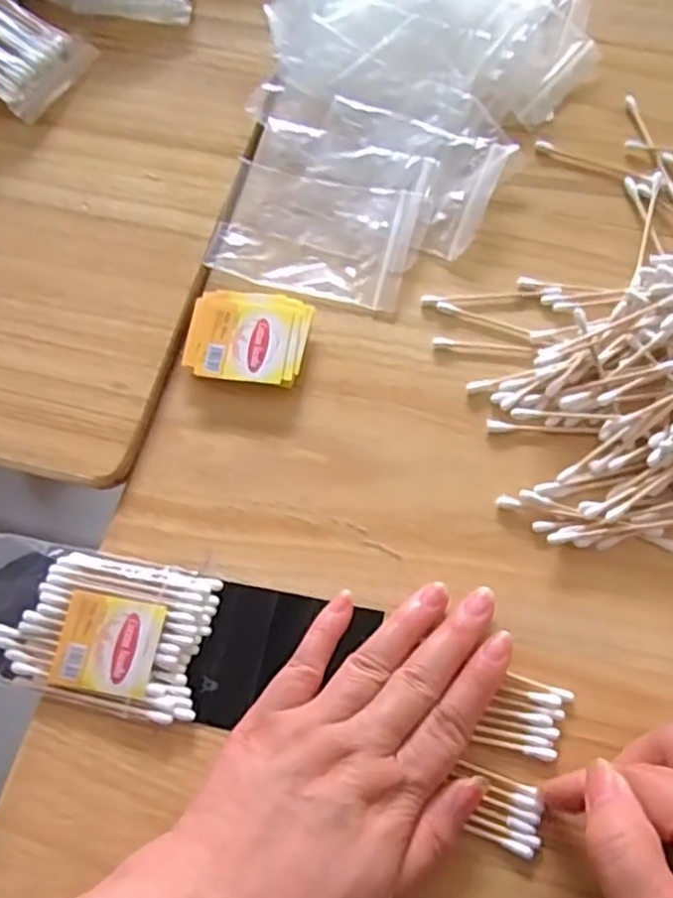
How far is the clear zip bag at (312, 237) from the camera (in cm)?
37.8
